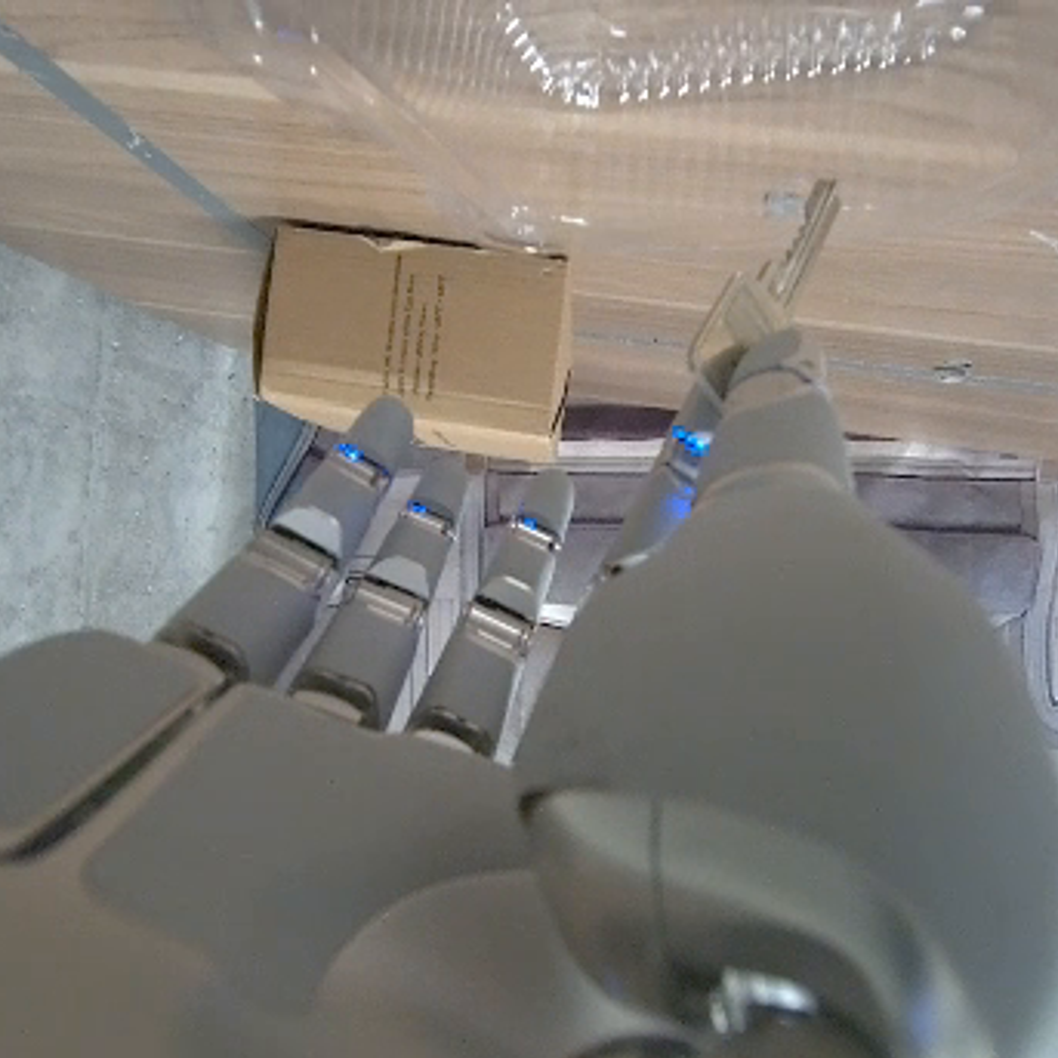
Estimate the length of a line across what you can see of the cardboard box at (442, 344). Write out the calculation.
Physical size ≈ 15.3 cm
Edges: (262, 319), (568, 363)
Size in pixels = sqrt((568 - 262)^2 + (363 - 319)^2) = 309 px
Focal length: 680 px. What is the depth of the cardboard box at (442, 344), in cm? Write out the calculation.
Depth = focal length * physical size / size in pixels = 680 * 15.3 / 309 = 33.7 cm
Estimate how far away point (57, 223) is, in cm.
40.6
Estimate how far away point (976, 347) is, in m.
0.39
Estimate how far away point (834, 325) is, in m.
0.38
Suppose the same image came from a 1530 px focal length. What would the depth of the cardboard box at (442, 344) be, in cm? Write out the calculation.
Depth = focal length * physical size / size in pixels = 1530 * 15.3 / 309 = 75.8 cm
